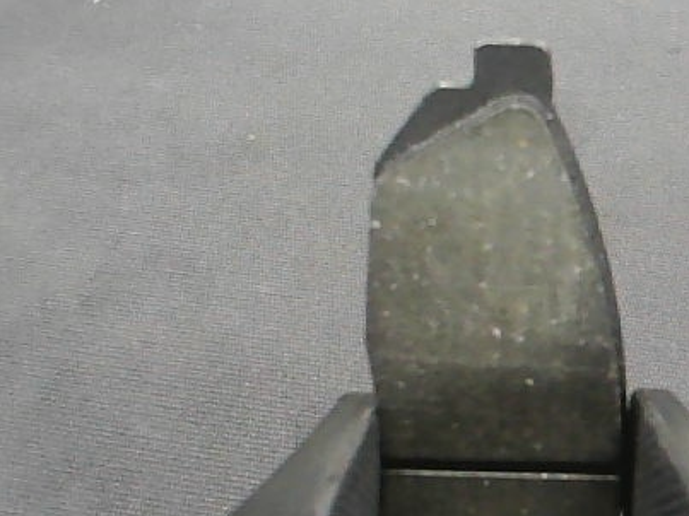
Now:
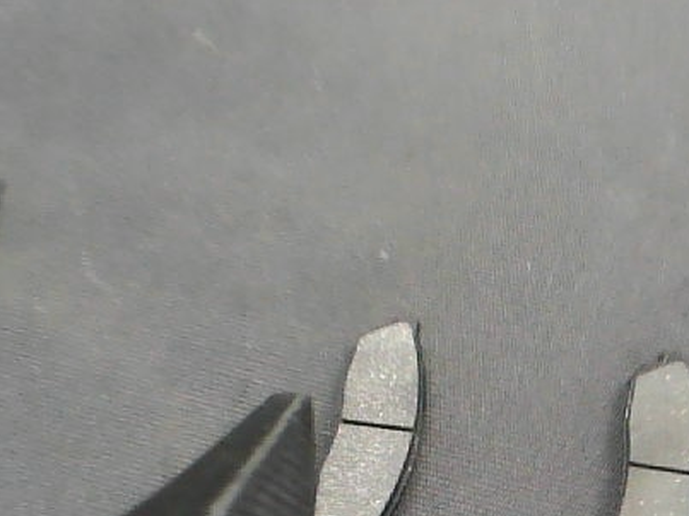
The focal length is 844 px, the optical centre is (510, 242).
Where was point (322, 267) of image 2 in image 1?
[195, 149]
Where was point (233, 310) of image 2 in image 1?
[112, 183]
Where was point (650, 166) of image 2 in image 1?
hidden
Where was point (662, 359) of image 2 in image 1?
hidden
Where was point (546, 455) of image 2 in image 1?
hidden
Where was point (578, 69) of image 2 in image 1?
[426, 5]
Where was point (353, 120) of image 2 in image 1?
[228, 49]
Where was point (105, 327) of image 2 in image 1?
out of view
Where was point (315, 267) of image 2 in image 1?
[189, 149]
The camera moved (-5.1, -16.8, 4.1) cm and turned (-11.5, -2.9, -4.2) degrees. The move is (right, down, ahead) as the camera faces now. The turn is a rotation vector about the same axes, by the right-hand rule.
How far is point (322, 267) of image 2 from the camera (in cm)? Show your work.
Match in image 1: (195, 149)
Lens distortion: small
Without the rotation = (195, 149) rotated by (11.5, 2.9, 4.2) degrees = (244, -48)
Disparity in y = -48 - 267 = -315 px
Pixels from centre = -48 - 242 = -290 px
Depth = (focal length * move down - pixels from centre * move ahead) / disparity = (844 * (-16.8) - (-290) * 4.1) / (-315) = (-14179.2 - (-1189)) / (-315) = -12990.2 / (-315) = 41.2 cm
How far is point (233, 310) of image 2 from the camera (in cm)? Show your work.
Match in image 1: (112, 183)
Lens distortion: small
Without the rotation = (112, 183) rotated by (11.5, 2.9, 4.2) degrees = (161, -17)
Disparity in y = -17 - 310 = -327 px
Pixels from centre = -17 - 242 = -259 px
Depth = (focal length * move down - pixels from centre * move ahead) / disparity = (844 * (-16.8) - (-259) * 4.1) / (-327) = (-14179.2 - (-1061.9)) / (-327) = -13117.3 / (-327) = 40.1 cm
